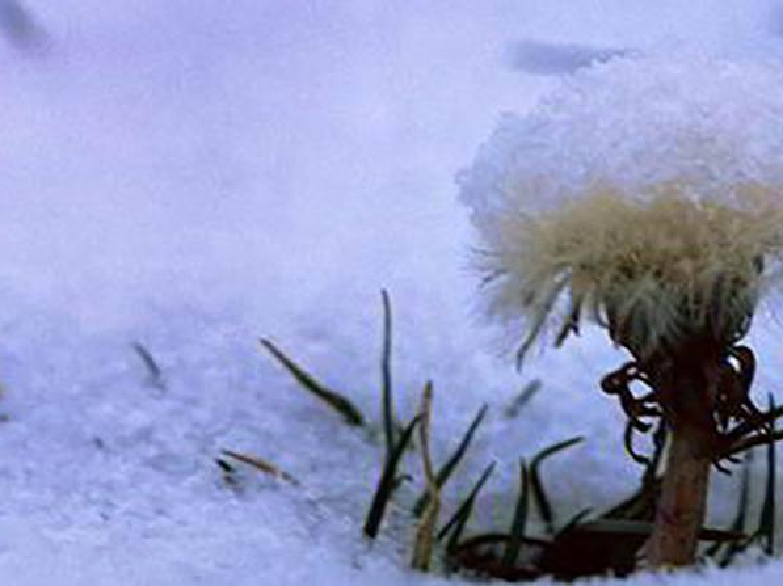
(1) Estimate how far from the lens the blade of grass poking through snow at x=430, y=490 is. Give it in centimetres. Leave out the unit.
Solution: 27.3
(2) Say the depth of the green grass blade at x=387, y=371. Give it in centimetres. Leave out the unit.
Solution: 30.0
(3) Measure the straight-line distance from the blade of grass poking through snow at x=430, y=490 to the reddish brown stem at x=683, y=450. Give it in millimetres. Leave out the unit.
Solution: 27
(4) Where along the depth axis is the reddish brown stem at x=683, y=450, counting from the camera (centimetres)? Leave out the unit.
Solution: 25.8
